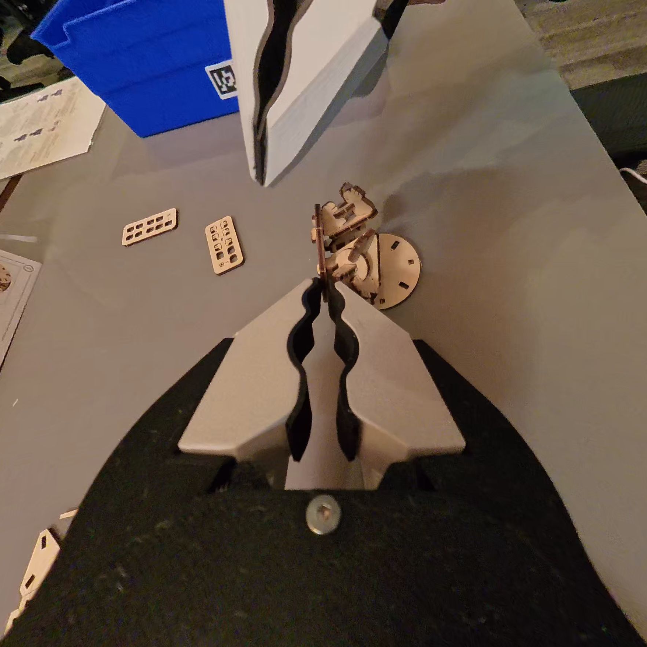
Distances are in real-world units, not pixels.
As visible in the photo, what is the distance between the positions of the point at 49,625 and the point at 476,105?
0.335 m

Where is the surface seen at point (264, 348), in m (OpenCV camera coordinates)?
(-0.018, 0.007, 0.092)

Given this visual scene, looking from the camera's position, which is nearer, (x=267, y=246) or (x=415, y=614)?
(x=415, y=614)

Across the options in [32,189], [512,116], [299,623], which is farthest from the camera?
[32,189]

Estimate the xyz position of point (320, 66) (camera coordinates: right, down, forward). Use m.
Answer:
(-0.001, -0.080, 0.089)

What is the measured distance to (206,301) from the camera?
0.223 m

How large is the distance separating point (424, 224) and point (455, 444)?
0.565 ft

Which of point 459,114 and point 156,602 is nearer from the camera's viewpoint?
point 156,602

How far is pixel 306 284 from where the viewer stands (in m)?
0.125

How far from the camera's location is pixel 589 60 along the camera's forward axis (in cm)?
111.2

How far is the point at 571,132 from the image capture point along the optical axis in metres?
0.202

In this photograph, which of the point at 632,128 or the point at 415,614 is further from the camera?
the point at 632,128

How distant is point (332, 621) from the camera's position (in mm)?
41

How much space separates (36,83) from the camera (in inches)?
86.20

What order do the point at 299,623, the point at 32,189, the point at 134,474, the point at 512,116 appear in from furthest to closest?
the point at 32,189 > the point at 512,116 > the point at 134,474 > the point at 299,623

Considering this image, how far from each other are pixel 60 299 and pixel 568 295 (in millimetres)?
379

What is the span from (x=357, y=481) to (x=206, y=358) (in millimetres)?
108

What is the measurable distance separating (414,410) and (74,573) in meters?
0.068

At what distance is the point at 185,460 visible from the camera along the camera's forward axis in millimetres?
64

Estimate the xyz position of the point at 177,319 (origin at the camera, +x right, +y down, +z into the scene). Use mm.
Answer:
(-109, -4, 223)

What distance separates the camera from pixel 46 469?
200 millimetres

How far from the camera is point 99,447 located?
0.646 ft
